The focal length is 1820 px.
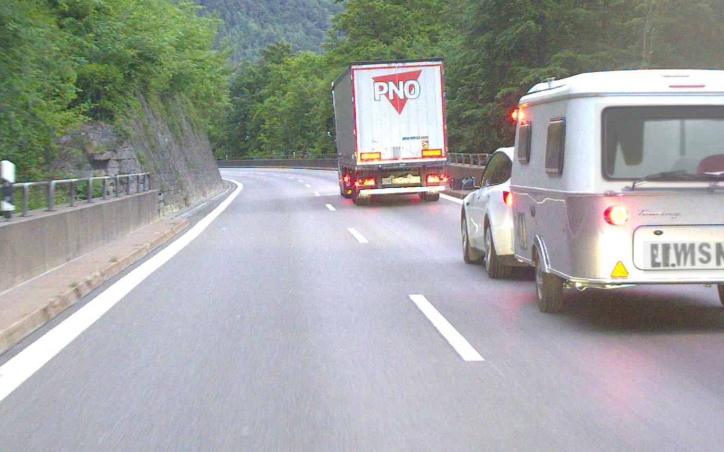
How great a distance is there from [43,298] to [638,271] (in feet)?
21.2

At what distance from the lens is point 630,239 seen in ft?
47.1

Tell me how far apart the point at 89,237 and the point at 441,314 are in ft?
30.2

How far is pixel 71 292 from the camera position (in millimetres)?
18877

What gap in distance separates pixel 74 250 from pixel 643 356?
1146 cm

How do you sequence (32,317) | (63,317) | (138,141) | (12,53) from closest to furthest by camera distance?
(32,317), (63,317), (12,53), (138,141)

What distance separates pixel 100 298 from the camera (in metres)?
19.6

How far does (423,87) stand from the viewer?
1926 inches

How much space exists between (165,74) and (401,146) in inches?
466

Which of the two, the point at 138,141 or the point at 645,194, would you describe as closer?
the point at 645,194

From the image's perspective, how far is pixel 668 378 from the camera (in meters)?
12.6

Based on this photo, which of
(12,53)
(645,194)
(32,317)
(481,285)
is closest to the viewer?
(645,194)

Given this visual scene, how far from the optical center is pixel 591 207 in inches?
586

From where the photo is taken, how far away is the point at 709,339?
14.8 m

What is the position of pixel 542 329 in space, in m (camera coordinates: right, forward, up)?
(1.59, 16.06, -0.90)

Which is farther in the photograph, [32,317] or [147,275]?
[147,275]

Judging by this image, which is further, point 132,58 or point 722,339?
point 132,58

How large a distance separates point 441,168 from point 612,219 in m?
35.0

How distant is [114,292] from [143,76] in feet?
99.2

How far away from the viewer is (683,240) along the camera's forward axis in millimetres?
14393

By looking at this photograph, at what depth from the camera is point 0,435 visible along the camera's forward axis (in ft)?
32.9

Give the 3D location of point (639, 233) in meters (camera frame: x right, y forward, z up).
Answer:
(2.19, 14.38, -0.06)

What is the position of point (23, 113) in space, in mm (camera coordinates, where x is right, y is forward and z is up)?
(-6555, 35044, 2158)
